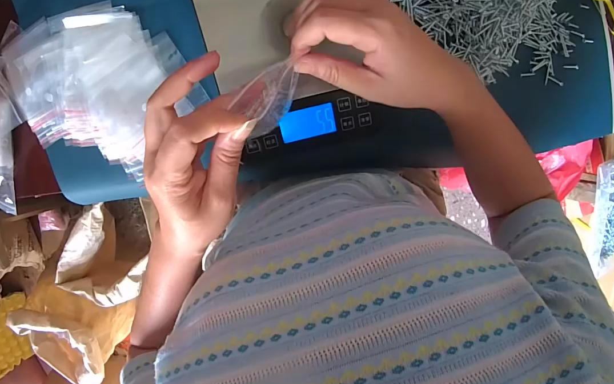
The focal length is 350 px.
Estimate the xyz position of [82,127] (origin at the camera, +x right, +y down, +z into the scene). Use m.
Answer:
(-0.259, -0.075, 0.344)

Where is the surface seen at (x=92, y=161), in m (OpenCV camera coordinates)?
(-0.256, -0.036, 0.367)

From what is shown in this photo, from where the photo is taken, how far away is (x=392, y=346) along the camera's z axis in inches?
7.27

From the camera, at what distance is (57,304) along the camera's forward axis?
59.5 centimetres

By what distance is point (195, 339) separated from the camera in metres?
0.215

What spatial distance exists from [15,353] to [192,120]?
1310 millimetres

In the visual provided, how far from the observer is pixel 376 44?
0.651 feet

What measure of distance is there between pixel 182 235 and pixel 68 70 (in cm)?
26.9

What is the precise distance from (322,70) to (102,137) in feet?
0.921

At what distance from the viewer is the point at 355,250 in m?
0.227

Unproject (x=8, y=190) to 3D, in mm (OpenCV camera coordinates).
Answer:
(-400, 4, 351)

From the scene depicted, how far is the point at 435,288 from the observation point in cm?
20.0

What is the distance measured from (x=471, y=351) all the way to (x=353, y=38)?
0.195 meters

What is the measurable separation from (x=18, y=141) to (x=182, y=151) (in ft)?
1.191

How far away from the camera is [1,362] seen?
2.450ft

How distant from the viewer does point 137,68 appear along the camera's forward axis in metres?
0.340

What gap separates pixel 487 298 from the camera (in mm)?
192
